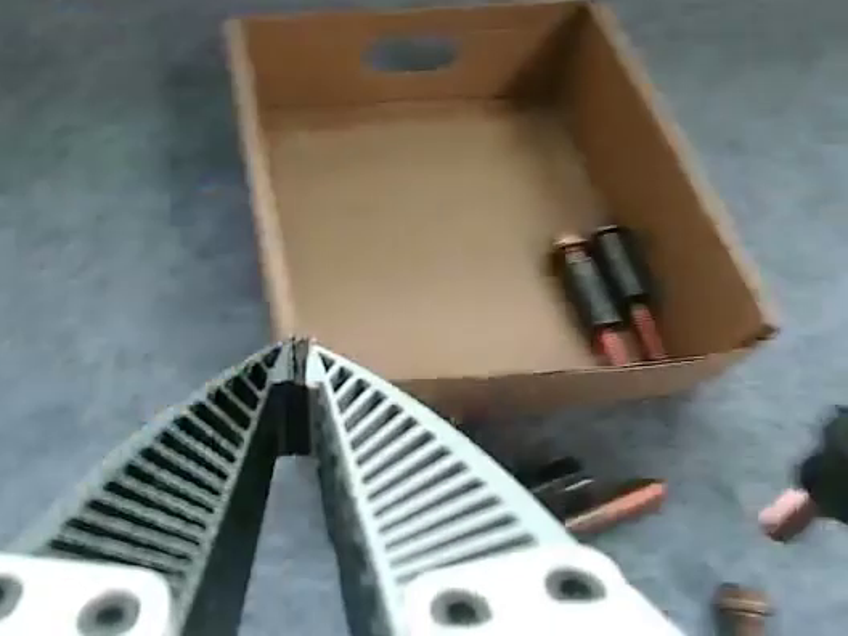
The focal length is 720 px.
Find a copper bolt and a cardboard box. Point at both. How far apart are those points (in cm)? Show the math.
Copper bolt: at (742, 611), depth ~ 26.9 cm
Cardboard box: at (424, 145), depth ~ 38.4 cm
Difference across the image ~ 21.7 cm
Depth difference = 38.4 - 26.9 = 11.5 cm
Straight-line distance = sqrt(difference across the image**2 + depth difference**2) = sqrt(21.7**2 + 11.5**2) = 24.6 cm
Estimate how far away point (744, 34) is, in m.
0.444
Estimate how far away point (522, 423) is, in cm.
30.7
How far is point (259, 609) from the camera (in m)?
0.263
